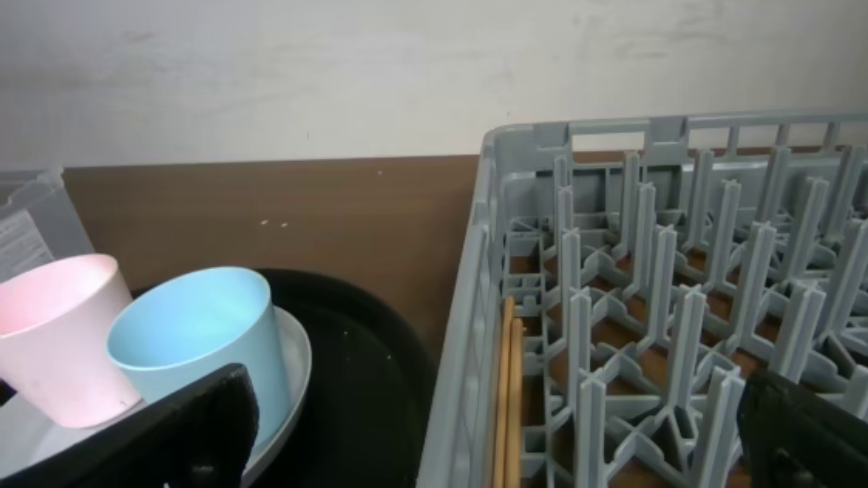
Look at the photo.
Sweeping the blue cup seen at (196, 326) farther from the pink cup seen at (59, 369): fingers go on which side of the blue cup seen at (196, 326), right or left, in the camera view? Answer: Left.
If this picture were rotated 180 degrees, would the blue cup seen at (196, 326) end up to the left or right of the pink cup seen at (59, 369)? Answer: Left.
